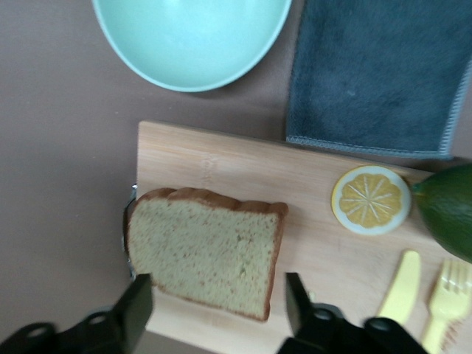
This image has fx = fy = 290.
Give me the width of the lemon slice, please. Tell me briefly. Edge to edge, the lemon slice spans 6.0 cm.
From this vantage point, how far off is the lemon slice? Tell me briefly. From the viewpoint of this photo, the lemon slice is 22.5 cm away.
